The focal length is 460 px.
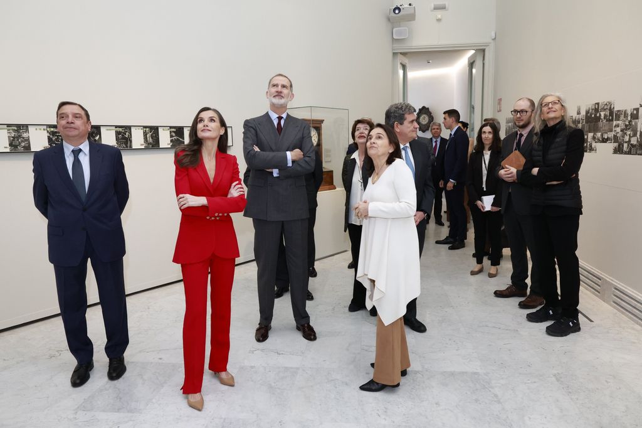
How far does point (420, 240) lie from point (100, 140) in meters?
3.04

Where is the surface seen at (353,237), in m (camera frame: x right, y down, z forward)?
(0.30, 0.22, 4.18)

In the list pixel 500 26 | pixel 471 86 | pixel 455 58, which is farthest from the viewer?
pixel 455 58

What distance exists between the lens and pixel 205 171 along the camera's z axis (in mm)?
2549

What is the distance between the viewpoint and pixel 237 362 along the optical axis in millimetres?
3115

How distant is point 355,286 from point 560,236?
5.58 ft

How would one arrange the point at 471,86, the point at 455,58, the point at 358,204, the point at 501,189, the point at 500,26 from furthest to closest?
the point at 455,58 → the point at 471,86 → the point at 500,26 → the point at 501,189 → the point at 358,204

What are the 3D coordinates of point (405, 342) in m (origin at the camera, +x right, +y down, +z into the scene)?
(0.52, 0.79, 2.78)

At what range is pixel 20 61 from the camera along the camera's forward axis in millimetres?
3705

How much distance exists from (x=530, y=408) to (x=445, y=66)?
12.0 metres

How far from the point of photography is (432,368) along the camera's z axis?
2992 mm

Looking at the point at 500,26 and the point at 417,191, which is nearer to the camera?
the point at 417,191

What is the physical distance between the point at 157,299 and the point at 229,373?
6.39 feet

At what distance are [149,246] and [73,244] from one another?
6.69 ft

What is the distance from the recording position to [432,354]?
3.20 metres

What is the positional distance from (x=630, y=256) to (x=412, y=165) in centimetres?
211

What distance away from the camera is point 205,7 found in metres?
5.00

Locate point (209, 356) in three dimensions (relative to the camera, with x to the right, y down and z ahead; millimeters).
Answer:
(-753, 960, 3084)

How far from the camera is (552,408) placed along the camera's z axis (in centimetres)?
251

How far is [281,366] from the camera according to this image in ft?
9.99

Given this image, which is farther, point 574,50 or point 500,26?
point 500,26

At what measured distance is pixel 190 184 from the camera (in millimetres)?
2521

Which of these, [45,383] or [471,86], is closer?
[45,383]
